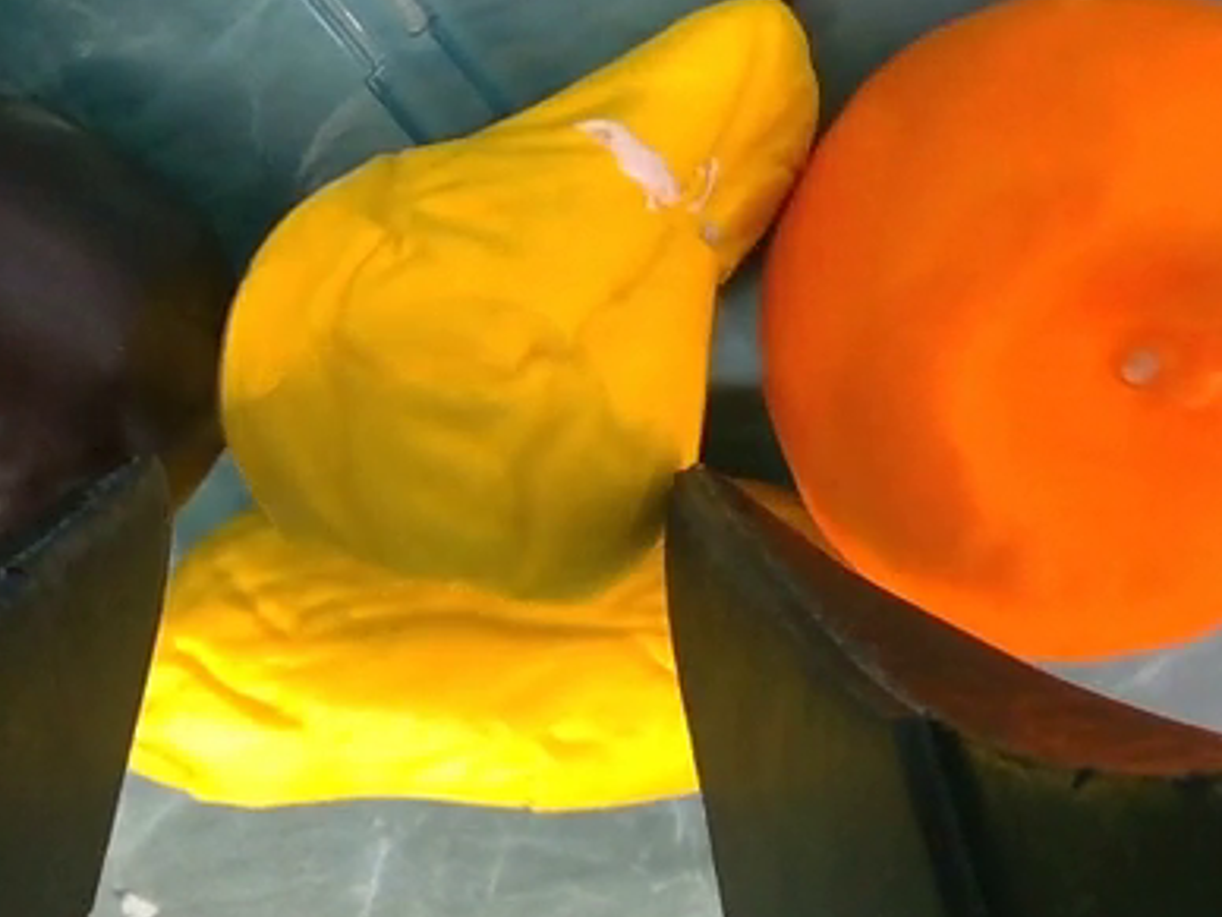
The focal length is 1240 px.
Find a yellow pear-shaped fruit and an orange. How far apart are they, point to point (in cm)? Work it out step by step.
Yellow pear-shaped fruit: pixel (467, 370), depth ≈ 13.2 cm
Orange: pixel (1103, 266), depth ≈ 13.8 cm
Gap in the image plane ≈ 7.2 cm
Depth gap = 13.8 − 13.2 = 0.6 cm
Straight-line distance = √(gap in the image plane² + depth gap²) = √(7.2² + 0.6²) = 7.2 cm
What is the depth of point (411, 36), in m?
0.185
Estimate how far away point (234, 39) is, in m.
0.186
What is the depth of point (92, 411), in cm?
15.5
